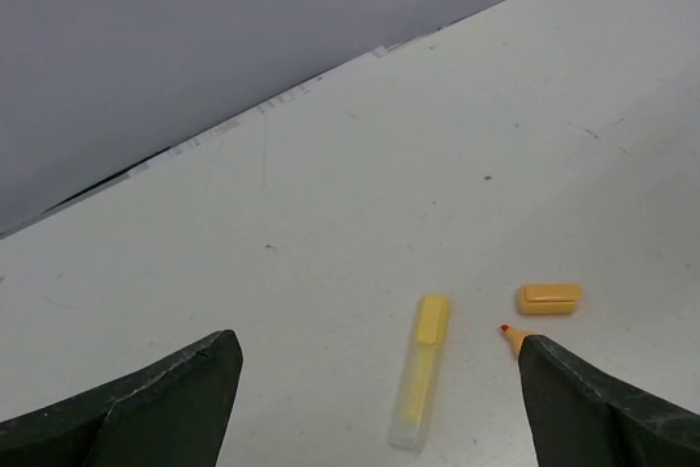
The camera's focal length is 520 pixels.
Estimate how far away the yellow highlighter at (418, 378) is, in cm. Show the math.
Real size: about 11.5 cm
Opposite edges: (405, 448), (435, 294)
Size in the image = sqrt((435 - 405)^2 + (448 - 294)^2) = 157 px
Distance from the camera = focal length * real size / size in the image = 520 * 11.5 / 157 = 38.1 cm
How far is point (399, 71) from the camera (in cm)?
56.3
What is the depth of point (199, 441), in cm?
12.3
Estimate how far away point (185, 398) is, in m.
0.115
